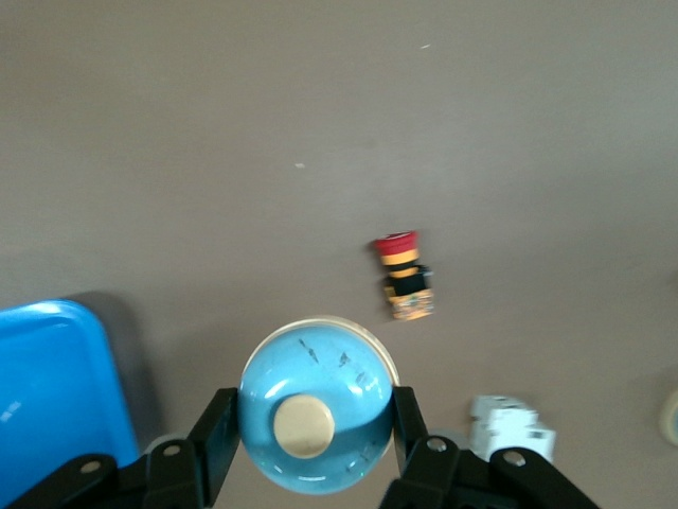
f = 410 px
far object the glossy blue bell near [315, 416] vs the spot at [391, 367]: spot at [391, 367]
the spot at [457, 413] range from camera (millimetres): 411
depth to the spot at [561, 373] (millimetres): 428
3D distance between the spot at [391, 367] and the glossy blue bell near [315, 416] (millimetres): 41
